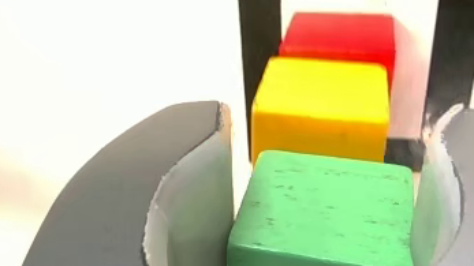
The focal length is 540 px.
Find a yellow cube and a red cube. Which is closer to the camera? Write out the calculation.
Yellow cube: pixel (314, 107), depth ≈ 15.6 cm
Red cube: pixel (327, 36), depth ≈ 19.4 cm
Comparison: 15.6 < 19.4
Closer: yellow cube
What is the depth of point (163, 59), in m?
0.246
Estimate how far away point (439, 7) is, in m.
0.206
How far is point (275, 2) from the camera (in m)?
0.219
